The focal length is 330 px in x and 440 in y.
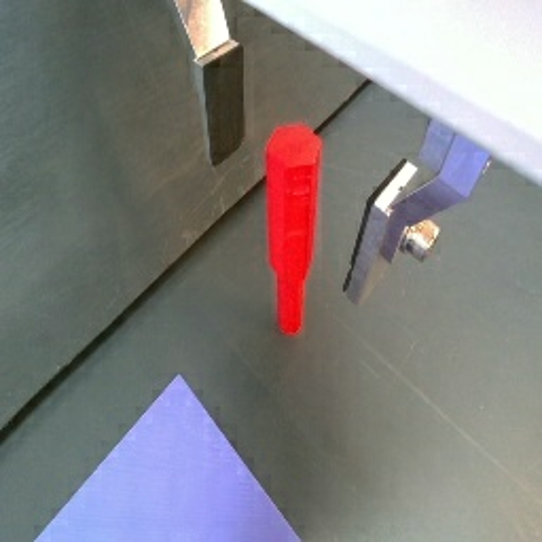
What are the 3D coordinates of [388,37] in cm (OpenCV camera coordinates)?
(2.5, -3.6, 6.7)

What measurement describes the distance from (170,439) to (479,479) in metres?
0.150

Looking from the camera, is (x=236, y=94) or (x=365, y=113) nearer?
(x=236, y=94)

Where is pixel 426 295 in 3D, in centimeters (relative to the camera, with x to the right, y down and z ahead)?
(10.5, 1.1, 21.3)

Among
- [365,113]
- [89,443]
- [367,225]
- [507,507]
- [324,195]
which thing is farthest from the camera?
[365,113]

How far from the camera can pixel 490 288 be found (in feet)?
0.700

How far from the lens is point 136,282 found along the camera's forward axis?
8.26 inches

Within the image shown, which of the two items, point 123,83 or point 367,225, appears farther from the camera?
point 123,83

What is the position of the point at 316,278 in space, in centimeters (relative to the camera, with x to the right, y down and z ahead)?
(3.5, 0.3, 22.3)

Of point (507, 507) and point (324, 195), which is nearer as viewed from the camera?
point (507, 507)

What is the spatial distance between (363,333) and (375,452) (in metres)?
0.053

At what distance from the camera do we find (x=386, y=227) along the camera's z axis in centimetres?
11.3

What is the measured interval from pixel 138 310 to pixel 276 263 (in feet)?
0.348

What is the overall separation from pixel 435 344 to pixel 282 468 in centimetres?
10.6

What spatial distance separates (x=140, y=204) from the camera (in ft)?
0.693

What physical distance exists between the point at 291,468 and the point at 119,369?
0.109 m

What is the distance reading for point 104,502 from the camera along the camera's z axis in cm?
11.4

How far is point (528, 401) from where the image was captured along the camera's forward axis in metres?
0.179

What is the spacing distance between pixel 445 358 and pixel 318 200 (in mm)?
124

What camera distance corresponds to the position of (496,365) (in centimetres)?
18.9

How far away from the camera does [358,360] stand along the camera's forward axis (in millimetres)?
194

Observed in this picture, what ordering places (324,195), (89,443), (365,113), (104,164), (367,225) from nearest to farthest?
(367,225)
(89,443)
(104,164)
(324,195)
(365,113)

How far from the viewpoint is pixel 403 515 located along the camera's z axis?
0.512ft
